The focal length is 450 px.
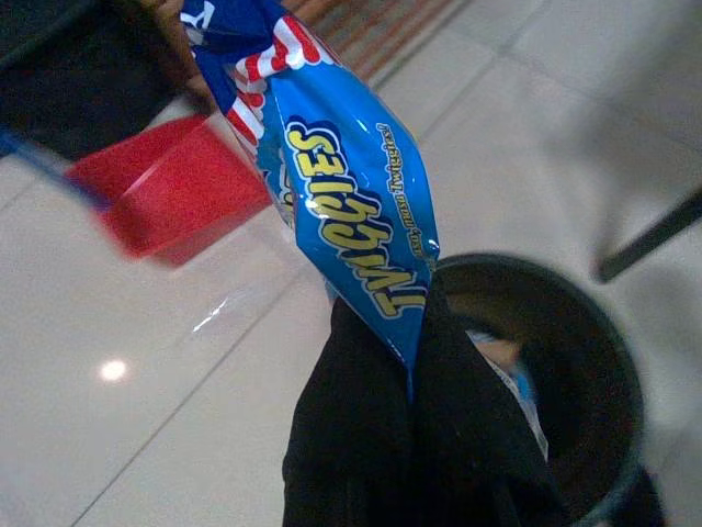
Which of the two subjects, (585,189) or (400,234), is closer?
(400,234)

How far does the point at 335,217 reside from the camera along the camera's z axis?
7.6cm

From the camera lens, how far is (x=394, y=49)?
79.1 cm

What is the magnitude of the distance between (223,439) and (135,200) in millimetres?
462

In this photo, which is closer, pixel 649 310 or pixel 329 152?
pixel 329 152

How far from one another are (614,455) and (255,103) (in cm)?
41.6

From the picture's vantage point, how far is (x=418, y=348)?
7.1 cm

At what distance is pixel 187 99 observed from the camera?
0.884 m

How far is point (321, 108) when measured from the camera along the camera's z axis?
7.6 cm

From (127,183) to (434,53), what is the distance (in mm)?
606

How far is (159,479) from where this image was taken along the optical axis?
0.660 m

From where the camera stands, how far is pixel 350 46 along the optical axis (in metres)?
0.783

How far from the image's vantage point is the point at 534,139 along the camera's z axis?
2.372 feet

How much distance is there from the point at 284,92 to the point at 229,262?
68.7 cm

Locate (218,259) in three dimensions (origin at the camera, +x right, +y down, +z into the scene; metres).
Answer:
(-0.217, -0.009, 0.743)

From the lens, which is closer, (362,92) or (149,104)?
(362,92)

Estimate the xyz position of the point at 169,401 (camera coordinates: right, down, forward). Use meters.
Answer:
(-0.279, 0.210, 0.691)
